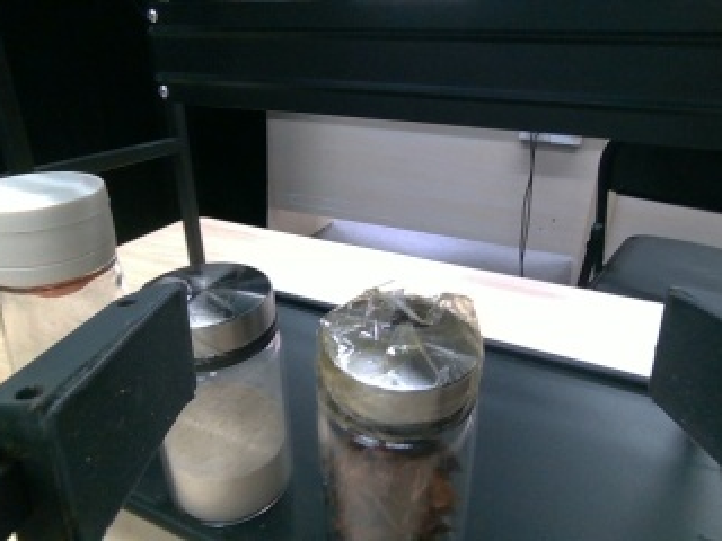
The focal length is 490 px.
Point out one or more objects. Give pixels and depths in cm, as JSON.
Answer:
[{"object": "foil-topped jar", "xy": [400, 418], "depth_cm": 16.7}]

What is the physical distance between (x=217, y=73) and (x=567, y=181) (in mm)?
1420

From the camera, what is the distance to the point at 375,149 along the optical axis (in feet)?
6.060

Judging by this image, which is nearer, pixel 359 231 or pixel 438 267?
pixel 438 267

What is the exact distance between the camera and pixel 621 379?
0.362 metres

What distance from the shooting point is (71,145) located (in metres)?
1.224

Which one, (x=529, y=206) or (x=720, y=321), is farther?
(x=529, y=206)

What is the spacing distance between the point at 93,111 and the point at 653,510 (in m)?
1.414

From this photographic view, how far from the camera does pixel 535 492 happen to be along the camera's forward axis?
279 millimetres

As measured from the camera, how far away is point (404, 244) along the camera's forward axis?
6.039 ft

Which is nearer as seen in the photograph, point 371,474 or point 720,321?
point 720,321

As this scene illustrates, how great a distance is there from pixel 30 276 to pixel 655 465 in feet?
1.206

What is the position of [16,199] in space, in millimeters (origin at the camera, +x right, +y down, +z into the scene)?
(-170, -35, 247)

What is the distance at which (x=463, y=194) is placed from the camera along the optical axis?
175.8 cm

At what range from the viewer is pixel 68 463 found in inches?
2.41

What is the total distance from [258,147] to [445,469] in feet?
5.185

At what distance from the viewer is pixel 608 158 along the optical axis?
964 mm

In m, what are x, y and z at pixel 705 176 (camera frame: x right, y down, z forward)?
(0.639, -0.174, 0.891)
